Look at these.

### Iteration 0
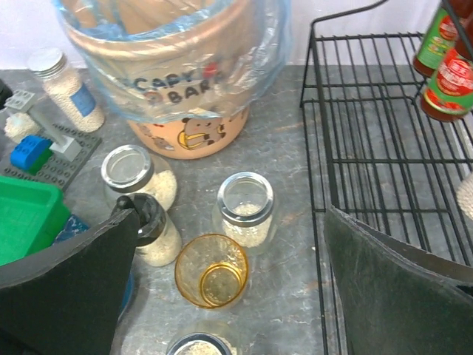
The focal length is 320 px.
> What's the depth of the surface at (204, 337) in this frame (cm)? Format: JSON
{"result_cm": 30.5}
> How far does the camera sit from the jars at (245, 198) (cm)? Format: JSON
{"result_cm": 38.3}
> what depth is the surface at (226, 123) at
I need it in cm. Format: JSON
{"result_cm": 48.4}
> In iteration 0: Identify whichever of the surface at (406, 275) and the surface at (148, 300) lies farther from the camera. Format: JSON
{"result": "surface at (148, 300)"}

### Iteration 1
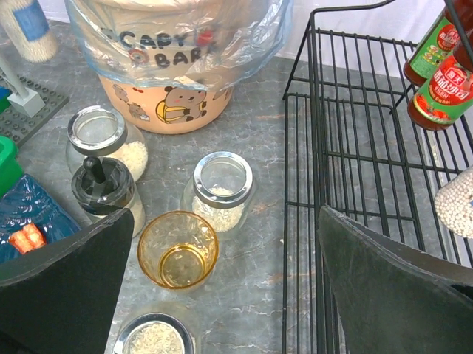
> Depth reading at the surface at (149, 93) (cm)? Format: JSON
{"result_cm": 40.8}

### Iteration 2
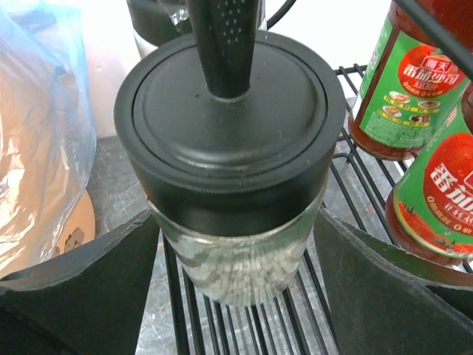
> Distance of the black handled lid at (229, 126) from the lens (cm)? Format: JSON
{"result_cm": 7.9}
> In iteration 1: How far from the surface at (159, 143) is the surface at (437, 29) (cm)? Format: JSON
{"result_cm": 39.1}
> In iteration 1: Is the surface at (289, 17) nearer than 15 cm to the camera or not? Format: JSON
{"result": false}
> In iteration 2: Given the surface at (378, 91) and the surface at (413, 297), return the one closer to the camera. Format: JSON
{"result": "surface at (413, 297)"}
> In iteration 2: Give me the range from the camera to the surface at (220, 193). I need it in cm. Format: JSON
{"result_cm": 7.4}
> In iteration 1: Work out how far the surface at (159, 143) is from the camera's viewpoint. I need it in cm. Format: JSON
{"result_cm": 50.1}
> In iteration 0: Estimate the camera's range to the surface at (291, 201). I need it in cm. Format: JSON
{"result_cm": 48.9}
